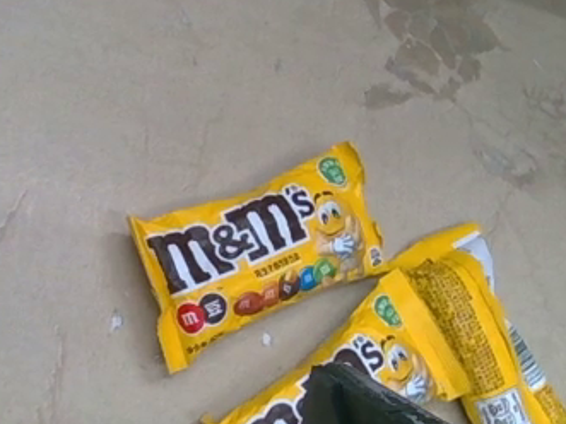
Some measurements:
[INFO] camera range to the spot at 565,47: 20 in
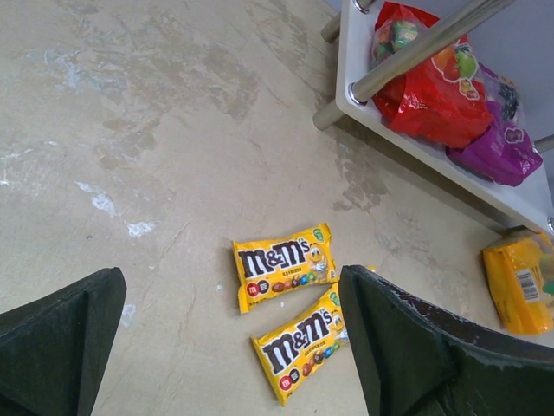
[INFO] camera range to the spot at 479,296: 23 in
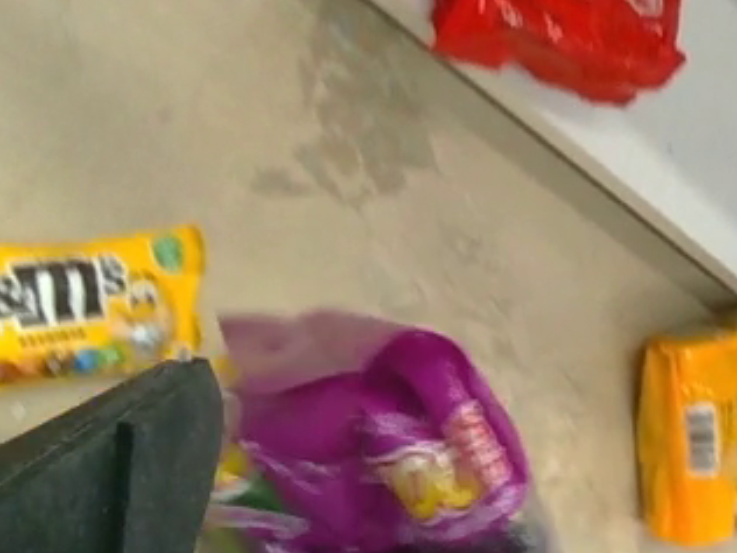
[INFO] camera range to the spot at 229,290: 19 in
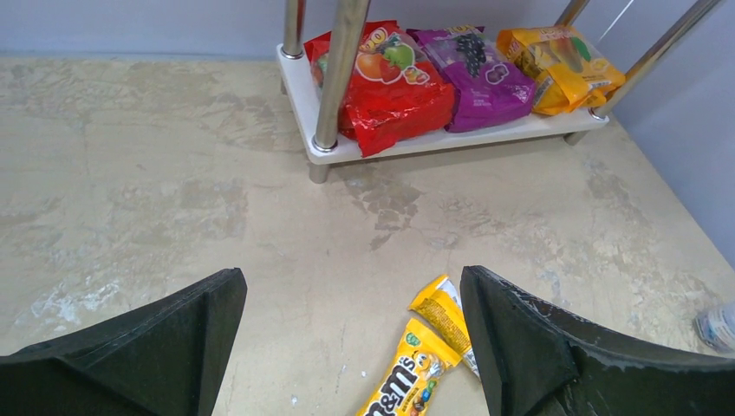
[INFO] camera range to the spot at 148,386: 3 in
